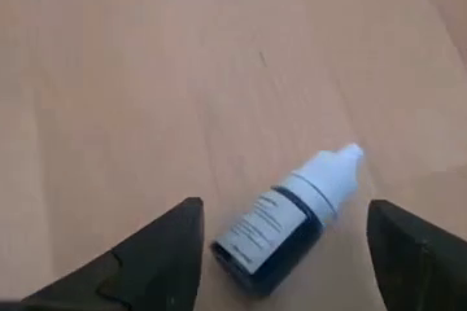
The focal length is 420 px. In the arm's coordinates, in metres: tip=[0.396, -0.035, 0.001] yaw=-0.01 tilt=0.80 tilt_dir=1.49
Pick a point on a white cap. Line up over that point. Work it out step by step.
White cap: pixel (322, 183)
Where the gripper would land: (289, 224)
Offset right in the picture ≈ 0.008 m
Offset up in the picture ≈ 0.009 m
Picture right, in the arm's axes = (cos(yaw), sin(yaw)) = (cos(-0.01), sin(-0.01)) = (1.000, -0.010)
Picture up, in the arm's axes = (-sin(yaw), cos(yaw)) = (0.010, 1.000)
Move = offset right · picture right + offset up · picture up = 0.008 · (1.000, -0.010) + 0.009 · (0.010, 1.000) = (0.008, 0.009) m
New position = tip + move = (0.396, -0.035) + (0.008, 0.009) = (0.404, -0.026) m
Length of the move = √(0.008² + 0.009²) = 0.012 m
Lined up before moving (within 0.02 m)? 0.012 < 0.02, so yes
